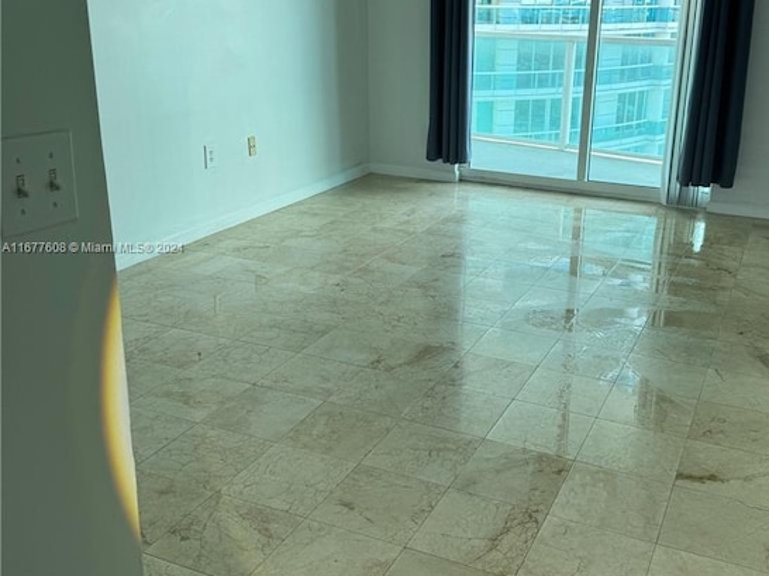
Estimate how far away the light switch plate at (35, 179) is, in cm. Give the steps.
Endpoints: (41, 132), (41, 233)
Physical span ≈ 11.6 cm
Apparent span = 233 - 132 = 101 px
Focal length ≈ 810 px
Distance from the camera = focal length · physical span / apparent span = 810 · 11.6 / 101 = 93.0 cm
